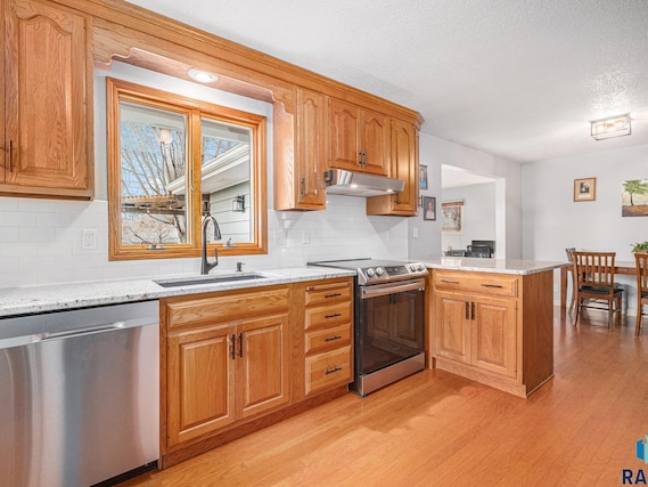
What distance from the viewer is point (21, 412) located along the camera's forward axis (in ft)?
4.43

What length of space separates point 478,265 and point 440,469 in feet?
5.47

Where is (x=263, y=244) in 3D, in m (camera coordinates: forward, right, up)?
(2.77, -0.48, -0.01)

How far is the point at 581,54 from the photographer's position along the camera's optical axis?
2.42 m

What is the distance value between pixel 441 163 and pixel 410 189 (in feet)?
3.89

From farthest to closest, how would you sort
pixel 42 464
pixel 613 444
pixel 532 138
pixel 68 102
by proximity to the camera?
pixel 532 138 → pixel 613 444 → pixel 68 102 → pixel 42 464

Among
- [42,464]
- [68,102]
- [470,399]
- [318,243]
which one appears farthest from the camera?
[318,243]

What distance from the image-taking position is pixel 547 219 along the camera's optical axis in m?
5.71

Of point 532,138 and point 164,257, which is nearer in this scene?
point 164,257

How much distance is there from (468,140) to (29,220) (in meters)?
4.49

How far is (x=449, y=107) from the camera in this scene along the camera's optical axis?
3392 mm

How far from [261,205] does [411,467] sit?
6.41ft

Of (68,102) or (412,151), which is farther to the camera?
(412,151)

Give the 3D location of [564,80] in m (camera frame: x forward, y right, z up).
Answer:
(2.84, 1.87, 1.27)

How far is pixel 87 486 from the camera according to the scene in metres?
1.51

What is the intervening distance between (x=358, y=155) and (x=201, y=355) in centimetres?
200

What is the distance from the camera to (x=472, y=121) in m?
3.78

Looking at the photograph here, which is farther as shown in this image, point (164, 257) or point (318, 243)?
point (318, 243)

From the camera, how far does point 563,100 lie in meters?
3.27

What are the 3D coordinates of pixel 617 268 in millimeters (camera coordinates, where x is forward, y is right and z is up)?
(4385, 3508, -300)

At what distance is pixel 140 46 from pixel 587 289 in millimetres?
5406

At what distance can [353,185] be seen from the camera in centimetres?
277

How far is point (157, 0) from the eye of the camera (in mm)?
1790
